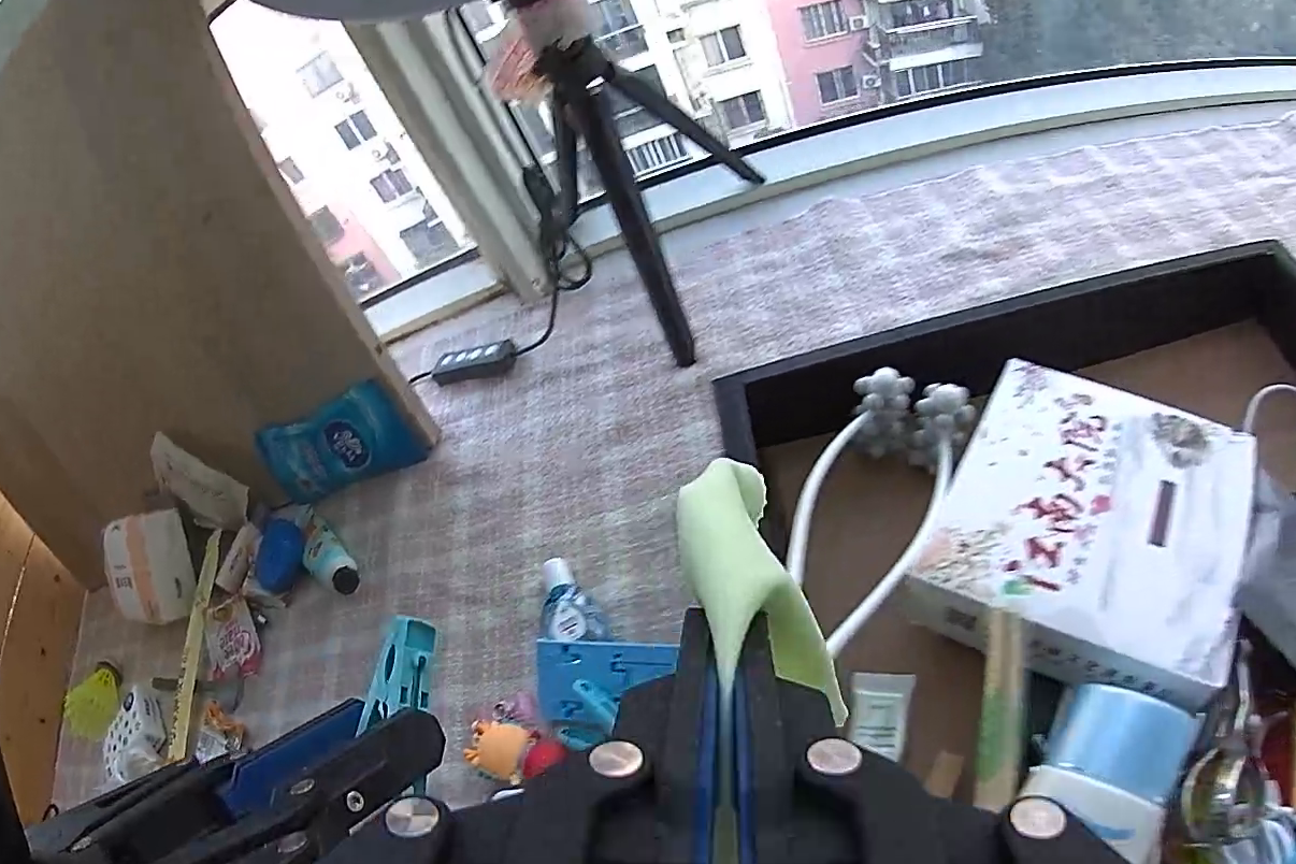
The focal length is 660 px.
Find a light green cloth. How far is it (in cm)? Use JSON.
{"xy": [737, 580], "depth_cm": 11.5}
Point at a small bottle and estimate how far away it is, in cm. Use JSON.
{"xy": [571, 614], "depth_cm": 28.6}
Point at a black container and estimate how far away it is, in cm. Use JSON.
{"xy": [1073, 328], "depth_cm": 28.3}
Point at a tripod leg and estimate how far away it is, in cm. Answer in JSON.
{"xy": [589, 114], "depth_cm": 29.9}
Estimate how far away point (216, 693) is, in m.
0.329
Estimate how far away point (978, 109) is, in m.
0.428
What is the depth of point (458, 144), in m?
0.357
